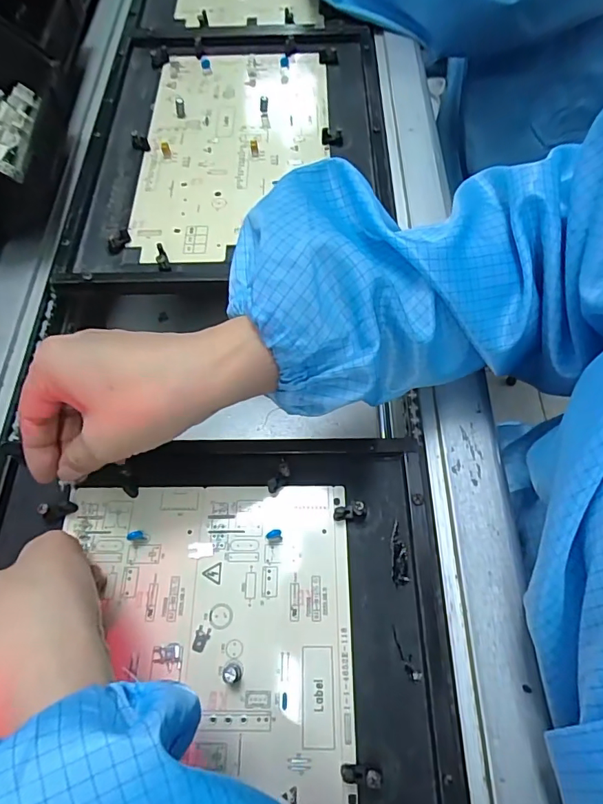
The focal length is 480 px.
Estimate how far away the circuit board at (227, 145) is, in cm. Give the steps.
Edges: (222, 55), (222, 262)
Real span ≈ 19.7 cm
Apparent span = 262 − 55 = 207 px
Depth = focal length × real span / apparent span = 480 × 19.7 / 207 = 45.7 cm
